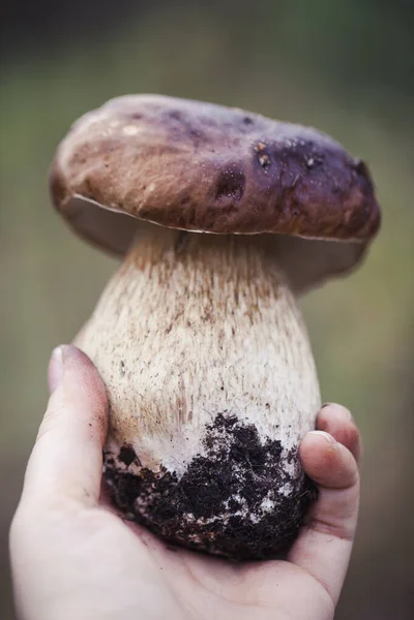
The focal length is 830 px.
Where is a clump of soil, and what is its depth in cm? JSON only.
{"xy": [218, 494], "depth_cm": 27.0}
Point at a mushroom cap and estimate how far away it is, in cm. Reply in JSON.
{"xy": [215, 182], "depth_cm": 25.2}
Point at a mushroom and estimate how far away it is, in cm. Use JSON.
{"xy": [209, 306], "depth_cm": 28.0}
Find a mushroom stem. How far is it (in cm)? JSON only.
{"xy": [201, 351], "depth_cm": 27.2}
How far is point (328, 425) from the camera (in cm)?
28.9
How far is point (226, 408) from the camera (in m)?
0.270
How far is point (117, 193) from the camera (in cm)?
25.6
